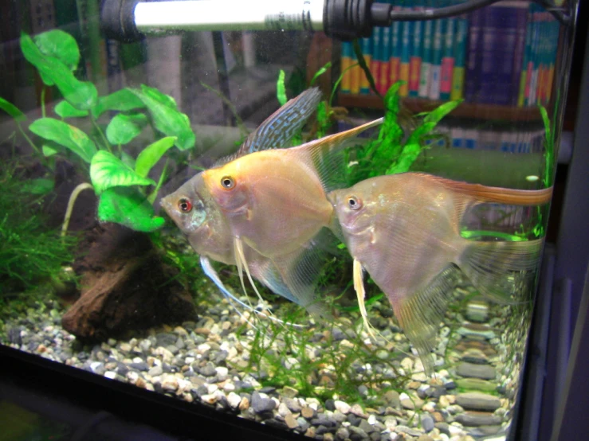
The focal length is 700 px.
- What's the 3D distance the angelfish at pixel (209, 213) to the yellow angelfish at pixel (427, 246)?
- It's about 10.9cm.
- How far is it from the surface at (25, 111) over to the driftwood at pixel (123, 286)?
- They're about 14.5cm apart.
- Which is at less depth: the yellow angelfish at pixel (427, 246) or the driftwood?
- That would be the yellow angelfish.
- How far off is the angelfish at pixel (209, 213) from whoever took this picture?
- The depth is 35.3cm.
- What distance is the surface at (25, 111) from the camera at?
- It's 50.3cm away.
